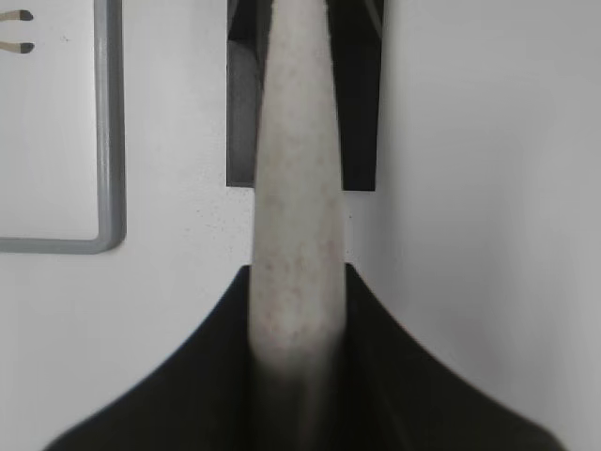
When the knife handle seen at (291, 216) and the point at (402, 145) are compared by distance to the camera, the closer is the knife handle seen at (291, 216).
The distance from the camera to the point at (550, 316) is 250 millimetres.
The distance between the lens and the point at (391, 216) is 244 millimetres.
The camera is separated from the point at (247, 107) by 235 millimetres.
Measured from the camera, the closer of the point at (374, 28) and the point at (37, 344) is the point at (374, 28).
